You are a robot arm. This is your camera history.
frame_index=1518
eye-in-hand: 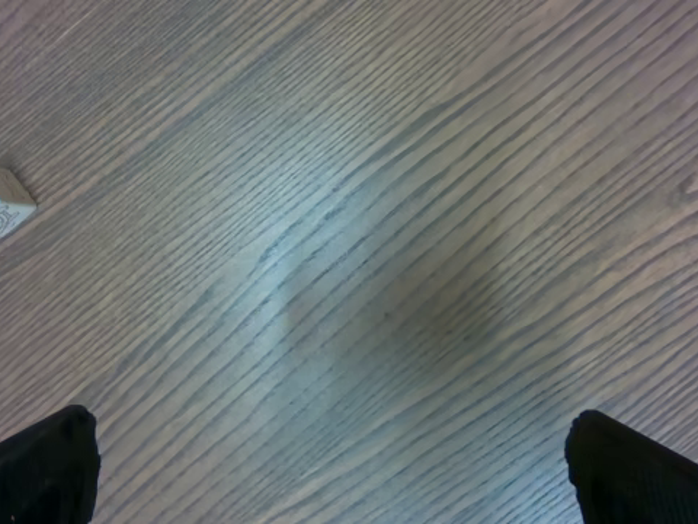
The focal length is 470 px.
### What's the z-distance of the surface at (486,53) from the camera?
262 millimetres

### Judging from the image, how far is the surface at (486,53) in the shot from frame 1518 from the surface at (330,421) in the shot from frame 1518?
225 millimetres

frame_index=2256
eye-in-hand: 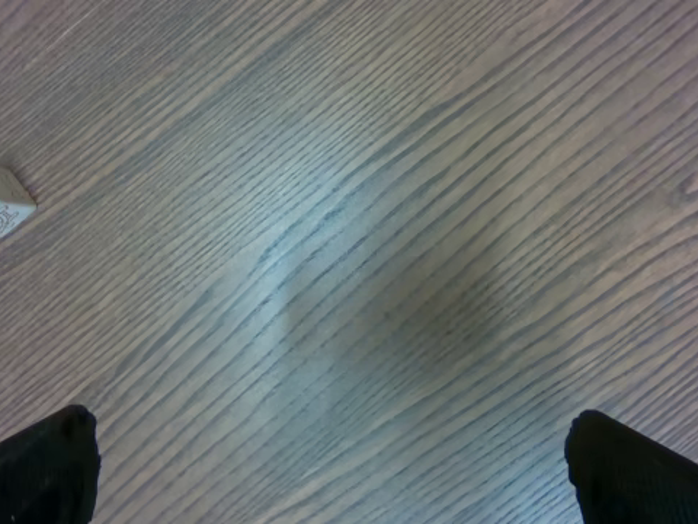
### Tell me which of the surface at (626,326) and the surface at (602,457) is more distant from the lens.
the surface at (626,326)

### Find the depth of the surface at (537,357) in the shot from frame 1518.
265 millimetres

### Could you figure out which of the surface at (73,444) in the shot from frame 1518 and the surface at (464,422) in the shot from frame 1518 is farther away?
the surface at (464,422) in the shot from frame 1518

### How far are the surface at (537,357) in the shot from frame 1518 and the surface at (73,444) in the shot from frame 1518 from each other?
239 millimetres

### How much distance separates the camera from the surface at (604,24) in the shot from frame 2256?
259 millimetres

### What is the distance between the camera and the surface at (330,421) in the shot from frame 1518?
271 millimetres

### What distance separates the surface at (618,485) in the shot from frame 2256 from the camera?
80 millimetres

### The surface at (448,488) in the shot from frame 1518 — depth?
269 millimetres

